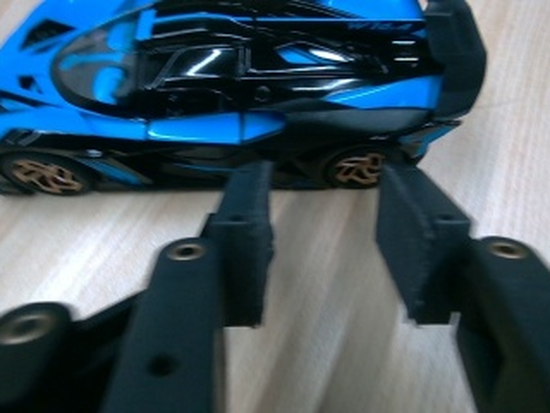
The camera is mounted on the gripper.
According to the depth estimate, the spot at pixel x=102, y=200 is 12 cm from the camera.
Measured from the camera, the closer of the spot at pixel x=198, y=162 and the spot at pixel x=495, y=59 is the spot at pixel x=198, y=162.
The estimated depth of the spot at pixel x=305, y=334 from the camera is 10 cm.
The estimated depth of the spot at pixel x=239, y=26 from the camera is 10 cm.
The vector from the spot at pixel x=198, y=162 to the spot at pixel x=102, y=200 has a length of 4 cm.
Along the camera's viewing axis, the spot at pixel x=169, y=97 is 10 cm out.
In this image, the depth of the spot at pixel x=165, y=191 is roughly 12 cm.
